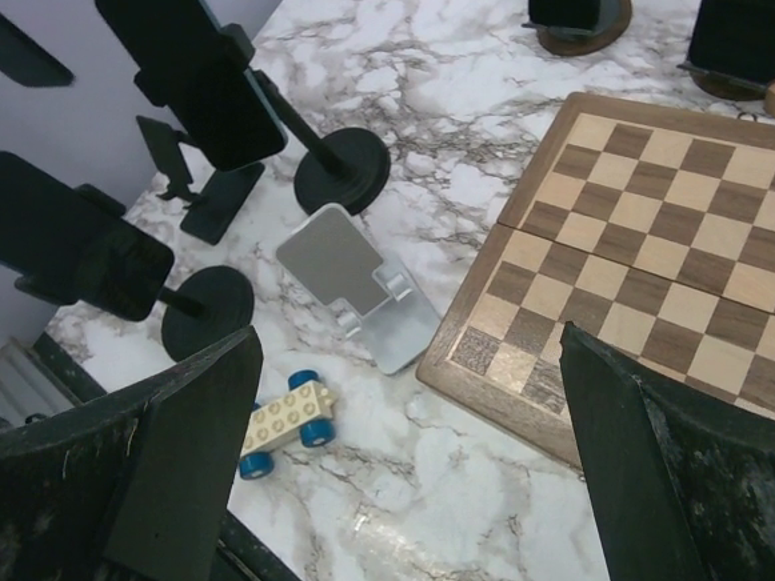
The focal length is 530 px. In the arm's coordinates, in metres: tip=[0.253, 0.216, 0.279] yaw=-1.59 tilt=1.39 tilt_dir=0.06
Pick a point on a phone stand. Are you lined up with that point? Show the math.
Phone stand: pixel (72, 249)
Spot straight below the gripper: (557, 463)
Gap right in the picture ≈ -0.308 m
Gap up in the picture ≈ 0.146 m
Picture right, in the arm's axes = (cos(yaw), sin(yaw)) = (cos(-1.59), sin(-1.59)) = (-0.019, -1.000)
Picture up, in the arm's axes = (-sin(yaw), cos(yaw)) = (1.000, -0.019)
Move = gap right × picture right + gap up × picture up = -0.308 × (-0.019, -1.000) + 0.146 × (1.000, -0.019) = (0.152, 0.305) m
Goal = tip + move = (0.253, 0.216) + (0.152, 0.305) = (0.405, 0.521) m
Distance to move = √(0.152² + 0.305²) = 0.341 m
Lined up (within 0.02 m)? 0.341 ≥ 0.02, so no
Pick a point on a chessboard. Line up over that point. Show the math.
Chessboard: pixel (686, 235)
Spot straight below the gripper: (557, 463)
Gap right in the picture ≈ 0.111 m
Gap up in the picture ≈ 0.147 m
Picture right, in the arm's axes = (cos(yaw), sin(yaw)) = (cos(-1.59), sin(-1.59)) = (-0.019, -1.000)
Picture up, in the arm's axes = (-sin(yaw), cos(yaw)) = (1.000, -0.019)
Move = gap right × picture right + gap up × picture up = 0.111 × (-0.019, -1.000) + 0.147 × (1.000, -0.019) = (0.145, -0.114) m
Goal = tip + move = (0.253, 0.216) + (0.145, -0.114) = (0.398, 0.102) m
Distance to move = √(0.145² + (-0.114)²) = 0.184 m
Lined up before the move (within 0.02 m)? 0.184 ≥ 0.02, so no
